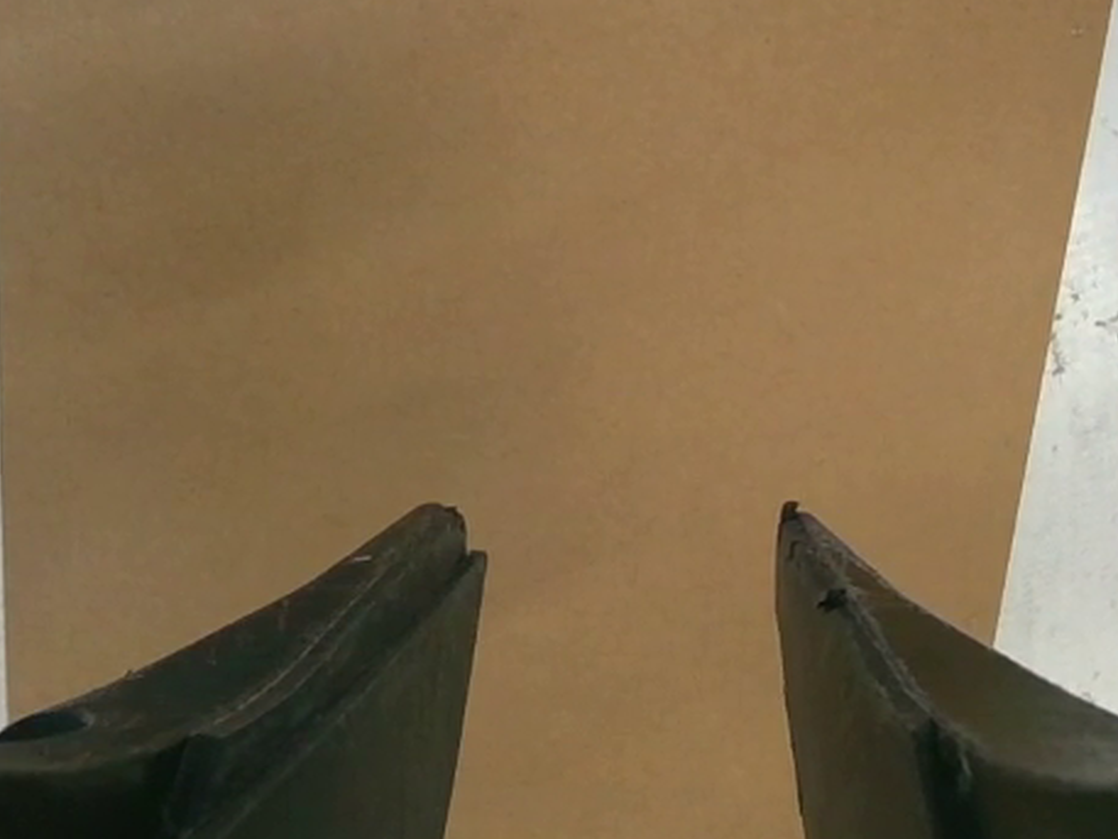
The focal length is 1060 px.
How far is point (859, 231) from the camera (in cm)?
31.7
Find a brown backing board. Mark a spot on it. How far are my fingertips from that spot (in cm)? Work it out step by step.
Where the fingertips would meet: at (618, 530), depth: about 14.9 cm
Brown backing board: at (541, 116), depth: about 27.1 cm
Ahead = object depth - fingertip depth = 27.1 - 14.9 = 12.2 cm
Right of the fingertips: about -2.4 cm
Down from the fingertips: about -9.2 cm
Distance = sqrt(ahead^2 + right^2 + down^2) = sqrt(12.2^2 + (-2.4)^2 + (-9.2)^2) = 15.5 cm
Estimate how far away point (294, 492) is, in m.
0.268
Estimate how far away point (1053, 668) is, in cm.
40.2
